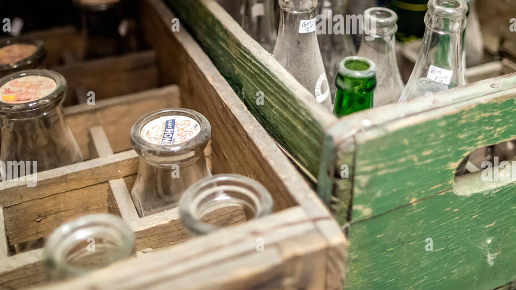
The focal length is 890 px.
Q1. What is the distance between the camera and pixel (257, 242)?
A1. 49.3 cm.

Q2. Next: the bottle mouth opening at (222, 202) or the paper label on bottle top at (26, 89), which is closer to the camera?
A2. The bottle mouth opening.

Q3. Looking at this photo, what's the depth of the clear glass bottle at (301, 38)?
A3. 64.3 cm.

Q4. How much distance lies between pixel (9, 280) and the clear glass bottle at (301, 38), point to point?
A4. 24.8 cm.

Q5. How far is pixel (39, 94) from me, looking through this camera?
A5. 62.9 cm.

Q6. So is pixel (32, 268) further from the camera than 90 cm, would you say? Return a boolean.
A6. False

Q7. What is the distance between the camera and pixel (9, 280)?
A7. 54.8 cm.

Q8. Next, the distance between the bottle mouth opening at (222, 202) and the paper label on bottle top at (26, 89).
A8. 19.5 cm.

